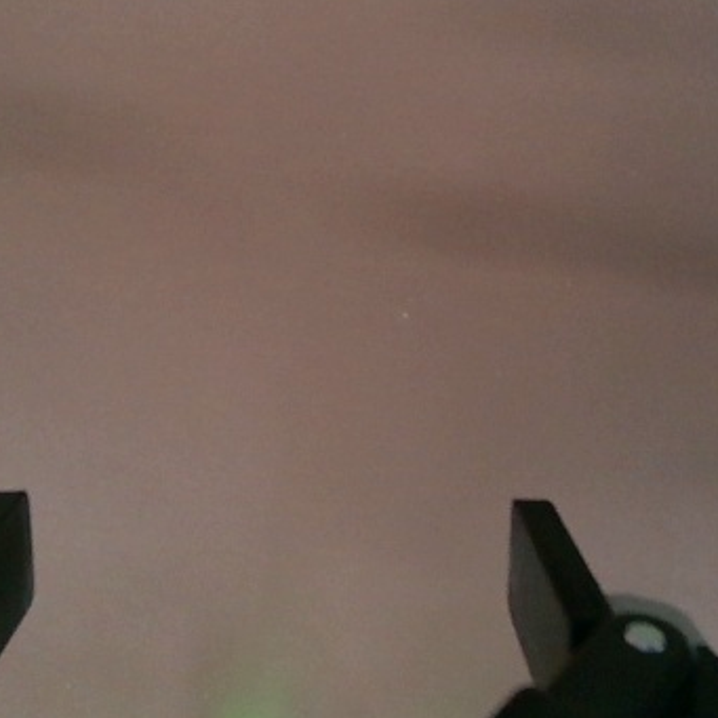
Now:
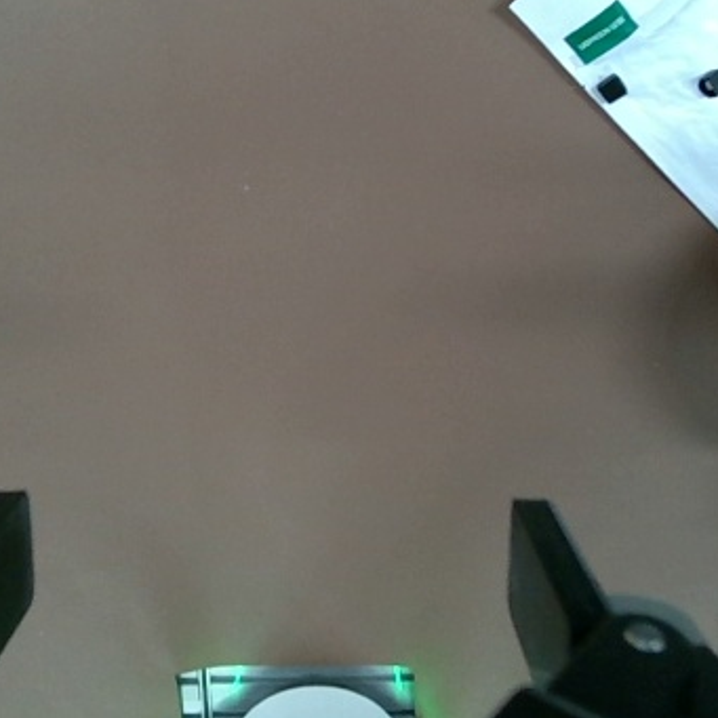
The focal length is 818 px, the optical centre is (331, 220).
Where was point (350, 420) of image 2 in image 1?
[460, 567]
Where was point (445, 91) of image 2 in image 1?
[690, 256]
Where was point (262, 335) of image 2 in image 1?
[381, 469]
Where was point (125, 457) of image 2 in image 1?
[193, 553]
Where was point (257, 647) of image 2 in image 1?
out of view
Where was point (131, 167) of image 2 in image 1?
[267, 266]
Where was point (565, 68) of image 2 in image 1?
out of view
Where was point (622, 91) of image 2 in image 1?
out of view
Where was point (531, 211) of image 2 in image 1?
out of view
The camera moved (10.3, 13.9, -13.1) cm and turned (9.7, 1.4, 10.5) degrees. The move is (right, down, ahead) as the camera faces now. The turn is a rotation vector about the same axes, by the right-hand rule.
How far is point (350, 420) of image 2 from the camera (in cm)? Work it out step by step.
Match in image 1: (460, 567)
Lens distortion: small
Without the rotation = (460, 567) rotated by (-9.7, -1.4, -10.5) degrees = (530, 710)
Disparity in y = 710 − 420 = 290 px
Pixels from centre = 710 − 220 = 490 px
Depth = (focal length × move down − pixels from centre × move ahead) ÷ disparity = (818 × 13.9 − 490 × (-13.1)) ÷ 290 = (11370.2 − (-6419)) ÷ 290 = 17789.2 ÷ 290 = 61.3 cm
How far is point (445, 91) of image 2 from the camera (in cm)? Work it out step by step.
Match in image 1: (690, 256)
Lens distortion: small
Without the rotation = (690, 256) rotated by (-9.7, -1.4, -10.5) degrees = (685, 330)
Disparity in x = 685 − 445 = 240 px
Pixels from centre = 685 − 331 = 354 px
Depth = (focal length × move right − pixels from centre × move ahead) ÷ disparity = (818 × 10.3 − 354 × (-13.1)) ÷ 240 = (8425.4 − (-4637.4)) ÷ 240 = 13062.8 ÷ 240 = 54.4 cm
